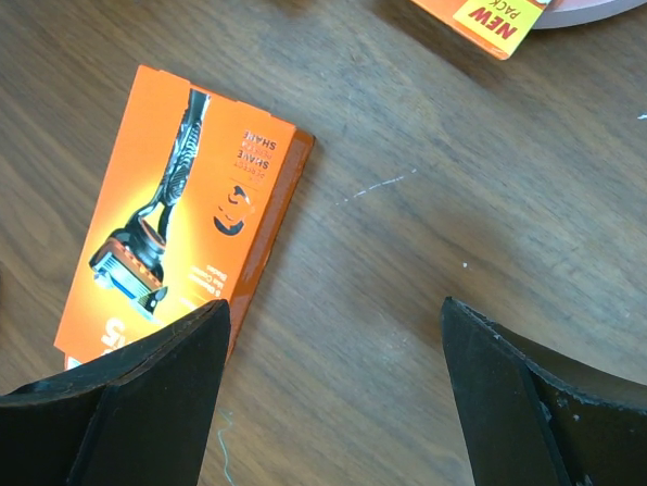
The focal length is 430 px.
What's the distance from my viewpoint to the surface at (193, 152)?
22.4 cm
Could you estimate how much farther the surface at (106, 77) is from the camera than the surface at (198, 273)?
4.3 cm
From where this photo was taken, how far away is the surface at (530, 73)?
19.3 cm
How far off is the surface at (106, 77) from the surface at (193, 152)?
9.8 cm
distance camera the surface at (462, 444)
20.8 cm
What's the z-distance of the surface at (326, 240) from the camera?
22.7 cm
How much distance separates the camera from the surface at (349, 184)?
22.2 cm
